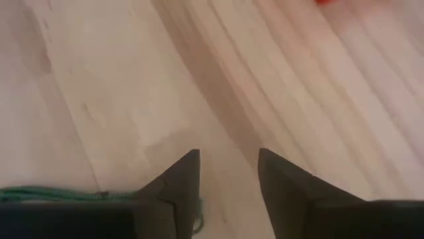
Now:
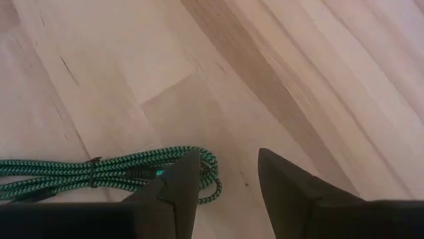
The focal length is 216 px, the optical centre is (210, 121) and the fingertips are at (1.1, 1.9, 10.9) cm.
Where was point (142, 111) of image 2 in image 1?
[145, 155]
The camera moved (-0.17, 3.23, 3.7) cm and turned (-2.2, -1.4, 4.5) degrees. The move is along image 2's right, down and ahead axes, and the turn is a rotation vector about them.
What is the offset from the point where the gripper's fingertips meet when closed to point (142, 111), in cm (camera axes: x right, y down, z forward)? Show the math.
Match in image 1: (145, 155)
Lens distortion: small
Corrected for the turn = (145, 155) rotated by (2.2, 1.4, -4.5) degrees = (154, 151)
Disparity in y = 151 - 111 = 40 px
Pixels from centre = 151 - 121 = 30 px
Depth = (focal length * move down - pixels from centre * move ahead) / disparity = (216 * 3.23 - 30 * 3.7) / 40 = (697.68 - 111) / 40 = 586.68 / 40 = 14.7 cm
Right of the camera = (x - centre x) * depth / focal length = (142 - 210) * 14.7 / 216 = -4.6 cm
Down from the camera = (y - centre y) * depth / focal length = (111 - 121) * 14.7 / 216 = -0.7 cm
From the fingertips = (right, down, depth) - fingertips = (-4.6, -0.7, 14.7) - (1.1, 1.9, 10.9) = (-5.7, -2.6, 3.8) cm
Is that point where the fingertips would close? no
